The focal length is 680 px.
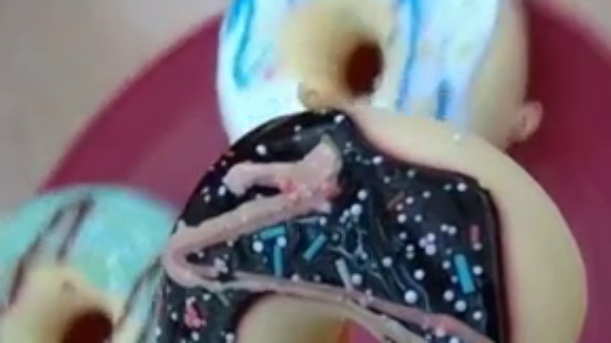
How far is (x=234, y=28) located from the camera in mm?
185

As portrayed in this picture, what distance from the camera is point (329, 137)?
100mm

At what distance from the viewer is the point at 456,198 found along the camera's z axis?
8.7cm

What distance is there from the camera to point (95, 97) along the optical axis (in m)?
0.284

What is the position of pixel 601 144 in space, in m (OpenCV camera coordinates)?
(0.067, -0.007, 0.149)

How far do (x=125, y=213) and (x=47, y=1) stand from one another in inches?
7.14

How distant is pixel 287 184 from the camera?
0.329 feet

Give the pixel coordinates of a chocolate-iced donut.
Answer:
(361, 327)

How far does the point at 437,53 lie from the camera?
5.87 inches

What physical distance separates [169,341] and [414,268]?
0.049 m

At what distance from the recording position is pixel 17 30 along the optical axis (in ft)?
1.093

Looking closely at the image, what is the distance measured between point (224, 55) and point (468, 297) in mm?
120

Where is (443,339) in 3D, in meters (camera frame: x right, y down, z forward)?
(0.017, 0.021, 0.082)

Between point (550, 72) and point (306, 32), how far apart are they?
60 millimetres

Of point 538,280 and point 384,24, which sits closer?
point 538,280

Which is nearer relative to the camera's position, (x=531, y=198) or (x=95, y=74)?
(x=531, y=198)

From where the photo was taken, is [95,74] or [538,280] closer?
[538,280]

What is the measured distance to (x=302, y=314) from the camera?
0.101 m
